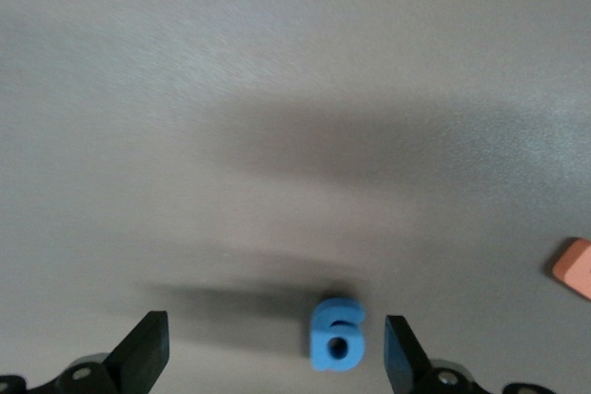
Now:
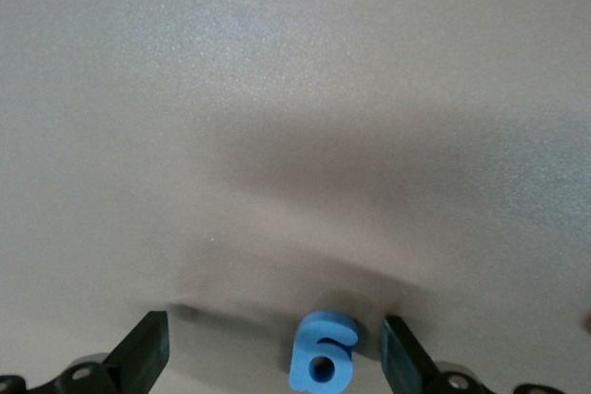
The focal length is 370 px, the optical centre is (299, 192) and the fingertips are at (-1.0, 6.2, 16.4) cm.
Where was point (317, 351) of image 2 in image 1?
[332, 334]
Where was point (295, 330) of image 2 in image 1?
[309, 315]
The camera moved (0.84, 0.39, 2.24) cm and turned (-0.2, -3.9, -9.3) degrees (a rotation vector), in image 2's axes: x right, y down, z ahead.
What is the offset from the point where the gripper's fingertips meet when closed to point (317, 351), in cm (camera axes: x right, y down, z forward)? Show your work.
Same point in image 1: (332, 334)
Lens distortion: small
With the camera's turn undone = (332, 334) rotated by (0.2, 3.9, 9.3) degrees = (334, 339)
Parallax in x = 334 − 317 = 17 px
Pixels from centre = 334 − 299 = 35 px
Depth = (focal length × move right − pixels from centre × move ahead) / parallax = (370 × 0.84 − 35 × 2.24) / 17 = (310.8 − 78.4) / 17 = 232.4 / 17 = 13.7 cm
Right of the camera = (x − centre x) × depth / focal length = (317 − 299) × 13.7 / 370 = 0.7 cm
Down from the camera = (y − centre y) × depth / focal length = (351 − 192) × 13.7 / 370 = 5.9 cm
From the fingertips = (right, down, depth) − fingertips = (0.7, 5.9, 13.7) − (-1.0, 6.2, 16.4) = (1.7, -0.3, -2.7) cm
Between the fingers? maybe
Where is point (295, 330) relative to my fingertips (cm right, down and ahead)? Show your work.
Same point in image 1: (309, 315)
Lens distortion: small
With the camera's turn undone = (309, 315) rotated by (0.2, 3.9, 9.3) degrees = (314, 316)
Parallax in x = 314 − 295 = 19 px
Pixels from centre = 314 − 299 = 15 px
Depth = (focal length × move right − pixels from centre × move ahead) / parallax = (370 × 0.84 − 15 × 2.24) / 19 = (310.8 − 33.6) / 19 = 277.2 / 19 = 14.6 cm
Right of the camera = (x − centre x) × depth / focal length = (295 − 299) × 14.6 / 370 = -0.2 cm
Down from the camera = (y − centre y) × depth / focal length = (330 − 192) × 14.6 / 370 = 5.4 cm
From the fingertips = (right, down, depth) − fingertips = (-0.2, 5.4, 14.6) − (-1.0, 6.2, 16.4) = (0.8, -0.8, -1.8) cm
Between the fingers? yes
